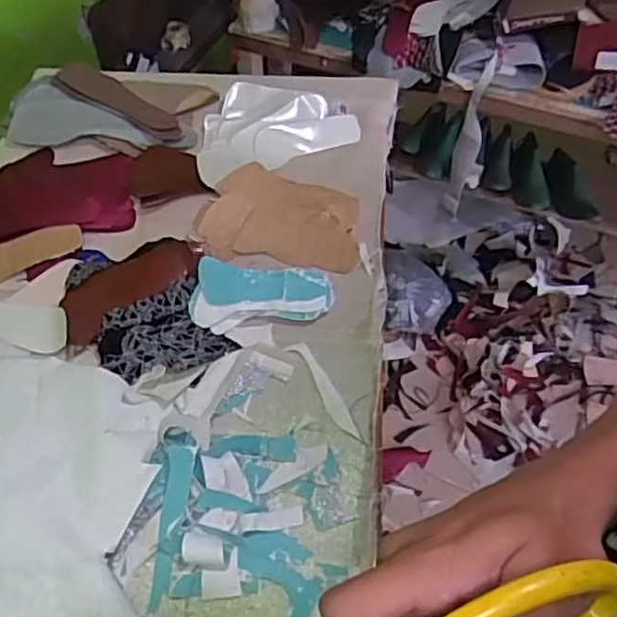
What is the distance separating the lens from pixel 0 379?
2.689ft

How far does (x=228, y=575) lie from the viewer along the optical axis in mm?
711

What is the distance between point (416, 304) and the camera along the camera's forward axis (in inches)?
65.19

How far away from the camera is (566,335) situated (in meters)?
1.74

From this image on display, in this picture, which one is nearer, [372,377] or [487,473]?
[372,377]

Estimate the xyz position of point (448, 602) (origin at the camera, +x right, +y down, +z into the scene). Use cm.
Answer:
(5.4, 11.6, 28.1)

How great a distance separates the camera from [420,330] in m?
1.69

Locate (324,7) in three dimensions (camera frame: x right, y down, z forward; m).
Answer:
(0.031, -0.620, 1.415)

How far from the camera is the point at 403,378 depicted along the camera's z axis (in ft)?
5.59

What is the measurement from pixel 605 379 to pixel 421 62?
0.87 metres

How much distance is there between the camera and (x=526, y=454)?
5.244 ft

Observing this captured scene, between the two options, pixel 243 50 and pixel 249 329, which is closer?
pixel 249 329

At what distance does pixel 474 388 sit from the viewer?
5.478 ft

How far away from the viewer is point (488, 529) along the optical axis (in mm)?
294

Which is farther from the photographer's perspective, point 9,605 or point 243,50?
point 243,50

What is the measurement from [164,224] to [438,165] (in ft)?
3.03

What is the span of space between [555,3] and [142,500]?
1151mm

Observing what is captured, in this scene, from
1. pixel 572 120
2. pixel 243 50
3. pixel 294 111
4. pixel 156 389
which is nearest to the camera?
pixel 156 389

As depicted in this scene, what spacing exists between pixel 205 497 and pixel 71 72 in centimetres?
74.2

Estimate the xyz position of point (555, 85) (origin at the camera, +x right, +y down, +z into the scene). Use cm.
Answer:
(45.8, -41.6, 131.9)

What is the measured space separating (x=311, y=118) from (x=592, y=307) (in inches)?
41.55

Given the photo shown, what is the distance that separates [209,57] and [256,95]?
98.6cm

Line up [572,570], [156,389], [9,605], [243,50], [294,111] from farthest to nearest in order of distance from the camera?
[243,50] > [294,111] > [156,389] > [9,605] > [572,570]
